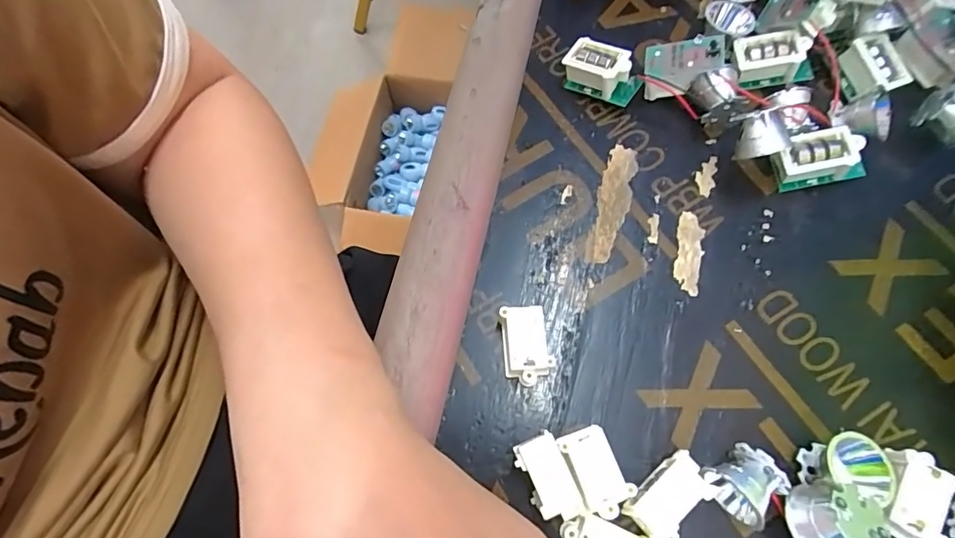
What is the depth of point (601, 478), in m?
0.164
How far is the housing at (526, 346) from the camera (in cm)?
18.8
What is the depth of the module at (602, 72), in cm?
22.7
